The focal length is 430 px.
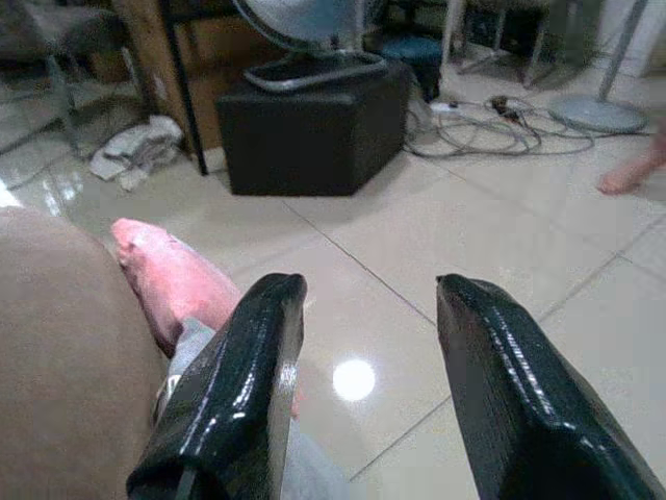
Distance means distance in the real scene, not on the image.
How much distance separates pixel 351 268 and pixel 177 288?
0.538m

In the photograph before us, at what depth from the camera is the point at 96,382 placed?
1.261 feet

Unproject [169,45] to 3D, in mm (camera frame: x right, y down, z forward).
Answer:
(-436, -537, 1099)

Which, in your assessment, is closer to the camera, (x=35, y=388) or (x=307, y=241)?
(x=35, y=388)

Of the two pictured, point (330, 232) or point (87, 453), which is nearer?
point (87, 453)

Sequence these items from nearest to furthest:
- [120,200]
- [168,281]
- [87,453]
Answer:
[87,453]
[168,281]
[120,200]

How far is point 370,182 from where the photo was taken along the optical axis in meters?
1.269

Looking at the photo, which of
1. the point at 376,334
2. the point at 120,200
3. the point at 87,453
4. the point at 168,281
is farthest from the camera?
the point at 120,200

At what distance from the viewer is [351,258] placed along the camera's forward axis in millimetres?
1017

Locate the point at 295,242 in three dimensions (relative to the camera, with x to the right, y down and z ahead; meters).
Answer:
(-0.103, -0.022, 1.063)

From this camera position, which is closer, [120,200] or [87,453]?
[87,453]

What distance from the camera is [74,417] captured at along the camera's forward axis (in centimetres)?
35.5

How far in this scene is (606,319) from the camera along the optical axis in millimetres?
885

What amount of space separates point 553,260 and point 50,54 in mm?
1503

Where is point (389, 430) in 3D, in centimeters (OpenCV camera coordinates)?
(9.0, 30.4, 71.7)

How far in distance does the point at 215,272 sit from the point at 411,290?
480mm

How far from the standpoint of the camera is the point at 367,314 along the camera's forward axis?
35.28 inches

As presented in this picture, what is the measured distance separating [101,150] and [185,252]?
1.045m

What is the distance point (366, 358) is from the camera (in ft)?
2.682

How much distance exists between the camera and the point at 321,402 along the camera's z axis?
2.468ft

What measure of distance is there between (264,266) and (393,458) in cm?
50.7

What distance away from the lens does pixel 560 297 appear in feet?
3.041

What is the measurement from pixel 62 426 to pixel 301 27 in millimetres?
980
